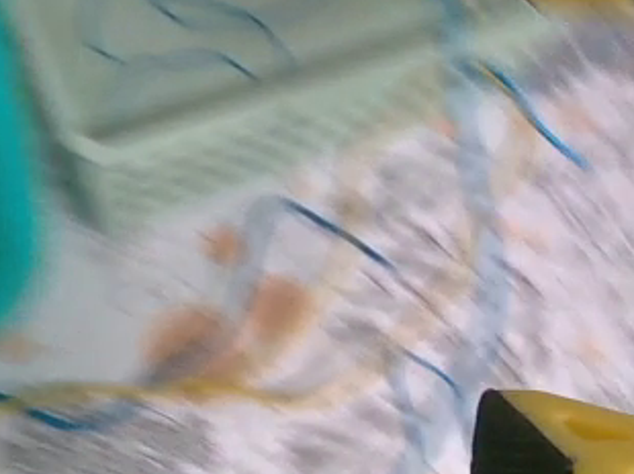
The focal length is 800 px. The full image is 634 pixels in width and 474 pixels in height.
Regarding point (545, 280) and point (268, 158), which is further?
point (545, 280)

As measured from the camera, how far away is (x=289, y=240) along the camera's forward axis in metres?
0.378

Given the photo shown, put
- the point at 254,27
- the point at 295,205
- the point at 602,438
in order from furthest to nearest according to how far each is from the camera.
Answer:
the point at 254,27, the point at 295,205, the point at 602,438

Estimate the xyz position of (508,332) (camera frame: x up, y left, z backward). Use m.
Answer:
(-0.041, -0.084, -0.377)

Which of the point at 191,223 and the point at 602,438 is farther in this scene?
the point at 191,223

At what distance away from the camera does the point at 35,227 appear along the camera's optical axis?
24.2 cm

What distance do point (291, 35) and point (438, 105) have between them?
9.1 centimetres

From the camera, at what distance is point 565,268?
39.9cm

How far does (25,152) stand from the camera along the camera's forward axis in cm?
25.4

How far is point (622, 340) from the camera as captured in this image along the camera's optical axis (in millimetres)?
386

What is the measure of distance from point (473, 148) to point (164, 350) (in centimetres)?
19.2

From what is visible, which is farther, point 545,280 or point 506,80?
point 506,80

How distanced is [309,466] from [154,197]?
0.128 meters

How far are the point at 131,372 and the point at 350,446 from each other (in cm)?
9.4

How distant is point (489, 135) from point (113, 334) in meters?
0.220

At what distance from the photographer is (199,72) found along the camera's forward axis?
41.2 cm

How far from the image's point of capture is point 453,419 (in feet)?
1.156

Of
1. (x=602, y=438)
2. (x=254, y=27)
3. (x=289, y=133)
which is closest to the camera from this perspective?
(x=602, y=438)

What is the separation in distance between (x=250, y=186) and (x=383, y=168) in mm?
69

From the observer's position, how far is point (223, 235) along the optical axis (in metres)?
0.372

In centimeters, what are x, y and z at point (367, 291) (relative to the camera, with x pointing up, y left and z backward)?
(-2.4, -2.2, -37.3)

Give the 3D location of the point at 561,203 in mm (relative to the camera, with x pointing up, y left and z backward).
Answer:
(18, -121, -417)

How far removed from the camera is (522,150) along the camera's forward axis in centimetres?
42.8
